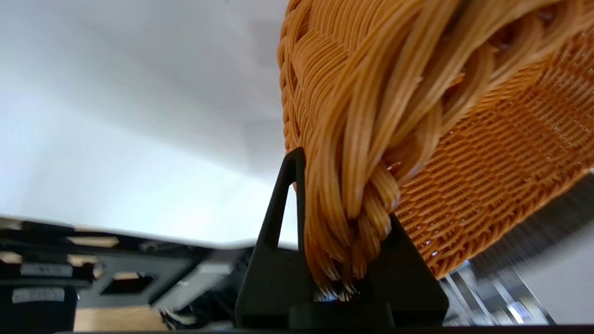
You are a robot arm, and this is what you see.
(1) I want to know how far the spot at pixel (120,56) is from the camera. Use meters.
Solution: about 0.168m
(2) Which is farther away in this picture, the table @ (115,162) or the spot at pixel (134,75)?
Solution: the table @ (115,162)
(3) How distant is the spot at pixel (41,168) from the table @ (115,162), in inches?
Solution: about 1.8in
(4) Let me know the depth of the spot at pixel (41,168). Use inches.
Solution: about 8.0in
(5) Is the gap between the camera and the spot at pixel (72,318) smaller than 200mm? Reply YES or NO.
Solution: NO
